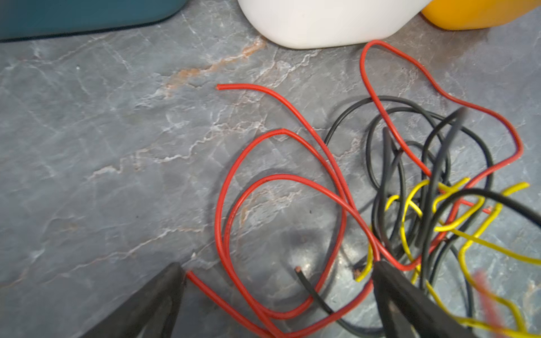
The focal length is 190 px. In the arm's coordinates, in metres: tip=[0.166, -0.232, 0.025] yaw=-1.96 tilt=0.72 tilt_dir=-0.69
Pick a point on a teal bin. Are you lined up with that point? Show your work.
Teal bin: at (48, 21)
Where the gripper would land if lowered straight down: (265, 267)
Offset right in the image ≈ -0.113 m
Offset up in the image ≈ 0.115 m
Image right, in the arm's axes = (cos(yaw), sin(yaw)) = (cos(-1.96), sin(-1.96)) = (-0.379, -0.925)
Image up, in the arm's axes = (-sin(yaw), cos(yaw)) = (0.925, -0.379)
Move = offset right × image right + offset up × image up = -0.113 × (-0.379, -0.925) + 0.115 × (0.925, -0.379) = (0.149, 0.061) m
New position = tip + move = (0.166, -0.232) + (0.149, 0.061) = (0.315, -0.171) m
Distance to move = √(0.149² + 0.061²) = 0.161 m
Lined up (within 0.02 m)? 0.161 ≥ 0.02, so no
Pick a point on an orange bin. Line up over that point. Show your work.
Orange bin: at (453, 14)
Where the gripper would land if lowered straight down: (265, 267)
Offset right in the image ≈ 0.160 m
Offset up in the image ≈ 0.184 m
Image right, in the arm's axes = (cos(yaw), sin(yaw)) = (cos(-1.96), sin(-1.96)) = (-0.379, -0.925)
Image up, in the arm's axes = (-sin(yaw), cos(yaw)) = (0.925, -0.379)
Move = offset right × image right + offset up × image up = 0.160 × (-0.379, -0.925) + 0.184 × (0.925, -0.379) = (0.110, -0.218) m
New position = tip + move = (0.166, -0.232) + (0.110, -0.218) = (0.276, -0.450) m
Distance to move = √(0.110² + (-0.218)²) = 0.244 m
Lined up before moving (within 0.02 m)? 0.244 ≥ 0.02, so no
